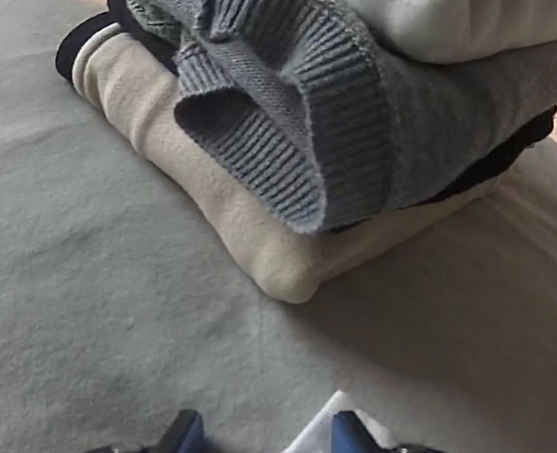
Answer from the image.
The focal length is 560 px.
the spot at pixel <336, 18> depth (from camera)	6 inches.
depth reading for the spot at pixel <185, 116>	7 inches.
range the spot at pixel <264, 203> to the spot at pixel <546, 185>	10 inches.
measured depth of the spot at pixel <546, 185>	13 inches.
